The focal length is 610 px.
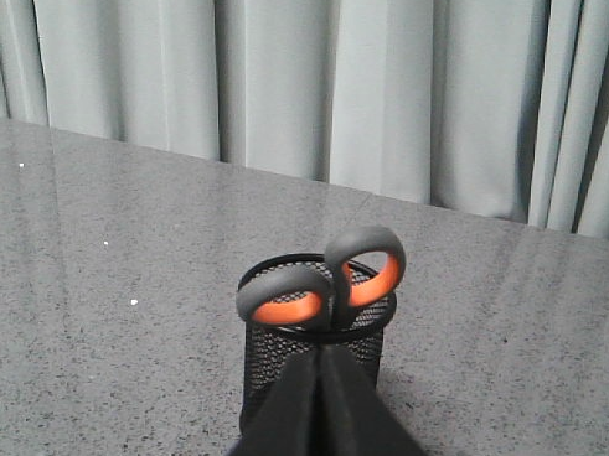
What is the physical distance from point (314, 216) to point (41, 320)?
0.300 meters

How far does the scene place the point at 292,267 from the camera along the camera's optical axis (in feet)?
0.932

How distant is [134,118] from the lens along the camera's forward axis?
842 mm

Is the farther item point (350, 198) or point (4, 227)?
point (350, 198)

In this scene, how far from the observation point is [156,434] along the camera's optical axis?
0.357 m

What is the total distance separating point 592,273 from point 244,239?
1.112ft

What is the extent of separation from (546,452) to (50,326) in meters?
0.345

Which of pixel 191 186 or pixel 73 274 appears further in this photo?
pixel 191 186

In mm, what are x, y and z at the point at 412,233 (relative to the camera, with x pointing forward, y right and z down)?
(639, 114, 6)

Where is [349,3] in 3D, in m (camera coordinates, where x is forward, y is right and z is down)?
(0.672, 0.049, -0.248)

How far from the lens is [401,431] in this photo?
3.26 inches

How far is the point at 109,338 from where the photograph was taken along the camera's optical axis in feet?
1.434

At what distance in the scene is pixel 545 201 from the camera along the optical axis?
0.693 m

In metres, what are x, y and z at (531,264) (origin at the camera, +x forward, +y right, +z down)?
(0.592, 0.223, 0.036)

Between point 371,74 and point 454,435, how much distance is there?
0.434m

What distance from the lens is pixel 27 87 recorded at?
0.851 metres

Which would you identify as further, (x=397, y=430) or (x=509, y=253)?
(x=509, y=253)

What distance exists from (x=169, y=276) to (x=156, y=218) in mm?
121

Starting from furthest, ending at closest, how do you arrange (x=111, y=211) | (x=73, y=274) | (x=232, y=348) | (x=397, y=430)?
1. (x=111, y=211)
2. (x=73, y=274)
3. (x=232, y=348)
4. (x=397, y=430)

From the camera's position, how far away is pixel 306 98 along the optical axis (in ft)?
2.433

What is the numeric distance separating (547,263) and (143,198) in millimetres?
427

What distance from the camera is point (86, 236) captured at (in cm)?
58.0

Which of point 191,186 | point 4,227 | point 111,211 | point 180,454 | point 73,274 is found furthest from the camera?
point 191,186
